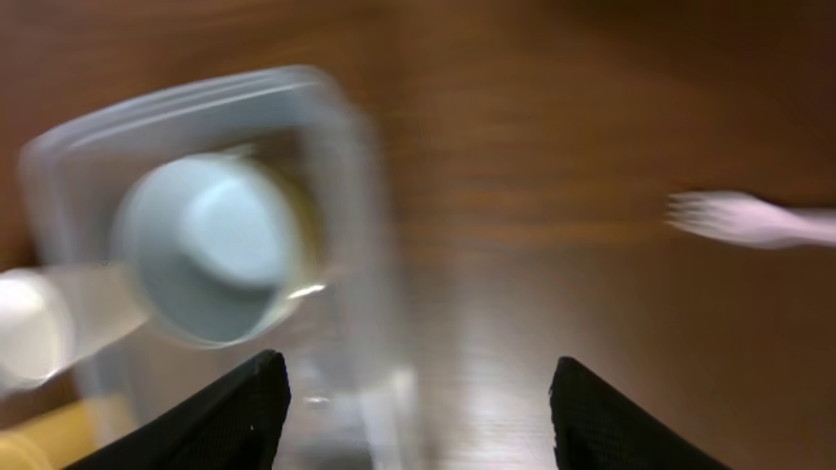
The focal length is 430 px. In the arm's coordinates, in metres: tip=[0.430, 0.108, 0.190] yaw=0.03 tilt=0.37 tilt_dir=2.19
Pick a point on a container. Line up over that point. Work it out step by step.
Container: pixel (277, 110)
Where the gripper would land: (478, 249)
Offset right in the picture ≈ -0.145 m
Offset up in the picture ≈ 0.096 m
Picture right, in the arm's axes = (cos(yaw), sin(yaw)) = (cos(0.03), sin(0.03)) = (1.000, 0.030)
Picture up, in the arm's axes = (-sin(yaw), cos(yaw)) = (-0.030, 1.000)
Move = offset right × picture right + offset up × picture up = -0.145 × (1.000, 0.030) + 0.096 × (-0.030, 1.000) = (-0.148, 0.092) m
Goal = tip + move = (0.430, 0.108) + (-0.148, 0.092) = (0.282, 0.200) m
Distance to move = √((-0.148)² + 0.092²) = 0.174 m
Already lined up (within 0.02 m)? 0.174 ≥ 0.02, so no
